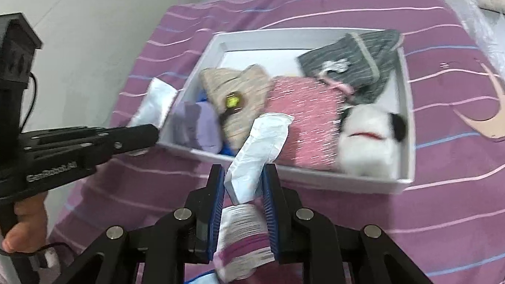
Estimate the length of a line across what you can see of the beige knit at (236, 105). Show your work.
Physical size ≈ 5.7 cm
Opposite edges: (216, 113), (268, 94)
Size in pixels = √((268 − 216)² + (113 − 94)²) = 55 px
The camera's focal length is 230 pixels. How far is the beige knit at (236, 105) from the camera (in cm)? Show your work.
Distance = focal length × physical size ÷ size in pixels = 230 × 5.7 ÷ 55 = 23.8 cm
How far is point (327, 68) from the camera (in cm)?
22.7
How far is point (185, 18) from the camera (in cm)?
44.7
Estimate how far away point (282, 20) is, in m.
0.330
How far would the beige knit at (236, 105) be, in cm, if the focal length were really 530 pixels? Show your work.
Distance = focal length × physical size ÷ size in pixels = 530 × 5.7 ÷ 55 = 54.9 cm
